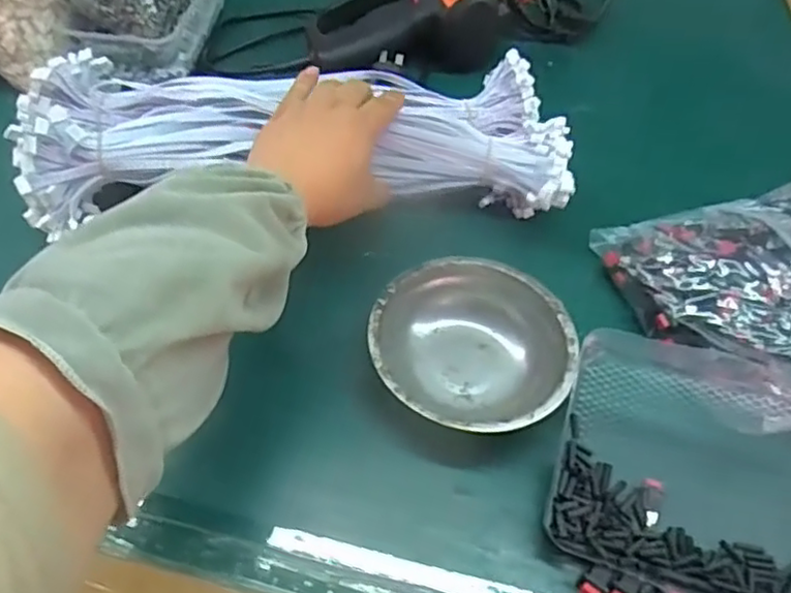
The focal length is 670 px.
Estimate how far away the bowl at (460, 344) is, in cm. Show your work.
Edges: (367, 344), (579, 344)
Real span: about 13.8 cm
Span in the image = 579 - 367 = 212 px
Distance = focal length * real span / span in the image = 670 * 13.8 / 212 = 43.6 cm
